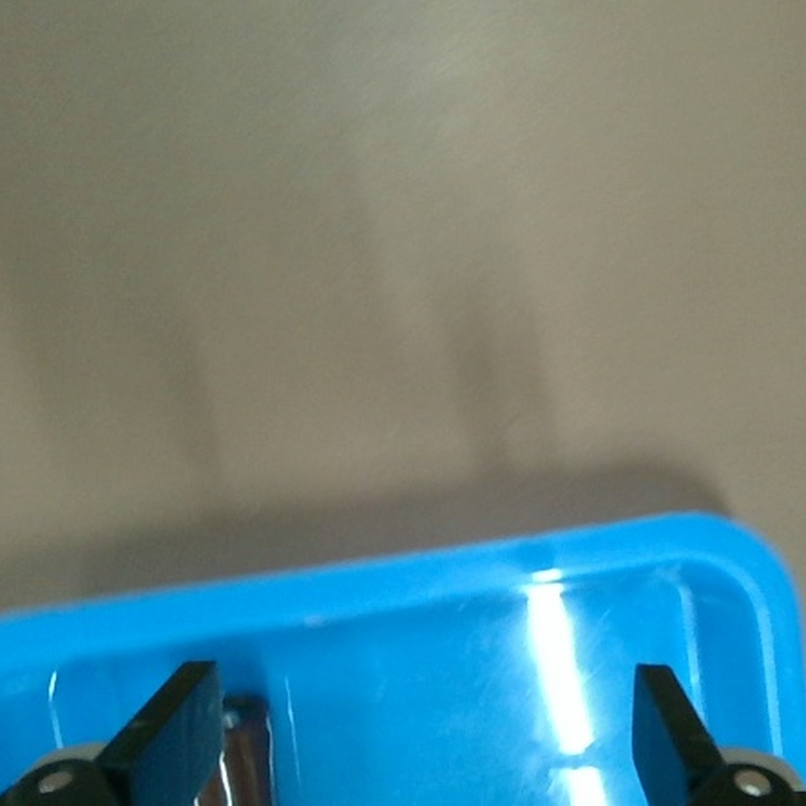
TCP line-up move for the capacitor located at x=239, y=794 = Left 6.0 cm / down 4.9 cm
fingertips to the capacitor located at x=239, y=794 along approach axis = 4.2 cm
viewer distance to the tray located at x=430, y=647 = 23.6 cm
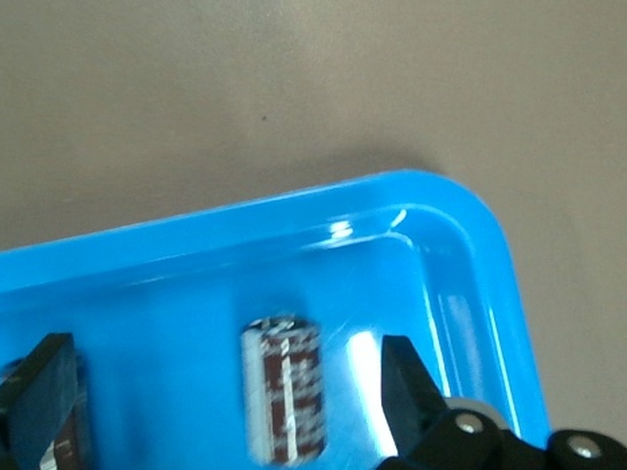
TCP line-up move for the cylindrical electrolytic capacitor located at x=285, y=388 = Right 1.9 cm / down 1.7 cm
fingertips to the cylindrical electrolytic capacitor located at x=285, y=388 along approach axis = 1.5 cm
